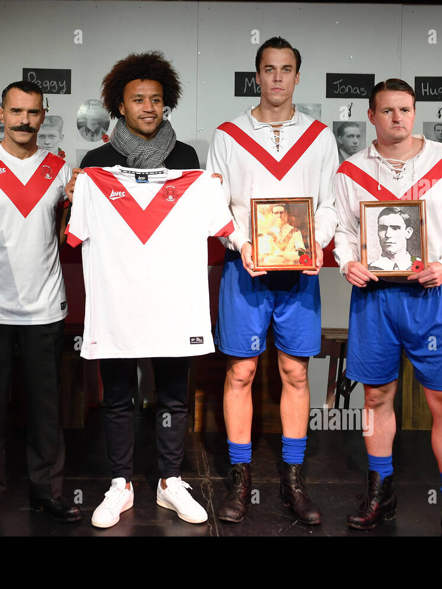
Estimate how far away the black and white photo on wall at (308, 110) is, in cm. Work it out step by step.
Edge pixels: (296, 109), (321, 109)
Real size ≈ 18.4 cm
Size in pixels = 321 - 296 = 25 px
Focal length ≈ 620 px
Distance from the camera = focal length · real size / size in pixels = 620 · 18.4 / 25 = 456.3 cm
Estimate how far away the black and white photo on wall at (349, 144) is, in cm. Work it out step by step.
Edge pixels: (339, 121), (339, 163)
Real size ≈ 31.0 cm
Size in pixels = 163 - 121 = 42 px
Distance from the camera = focal length · real size / size in pixels = 620 · 31.0 / 42 = 457.6 cm
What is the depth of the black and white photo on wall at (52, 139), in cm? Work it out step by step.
Edge pixels: (52, 115), (55, 154)
Real size ≈ 29.1 cm
Size in pixels = √((55 - 52)² + (154 - 115)²) = 39 px
Distance from the camera = focal length · real size / size in pixels = 620 · 29.1 / 39 = 462.6 cm
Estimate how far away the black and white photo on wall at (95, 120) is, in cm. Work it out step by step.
Edge pixels: (93, 99), (93, 142)
Real size ≈ 31.5 cm
Size in pixels = 142 - 99 = 43 px
Distance from the camera = focal length · real size / size in pixels = 620 · 31.5 / 43 = 454.2 cm
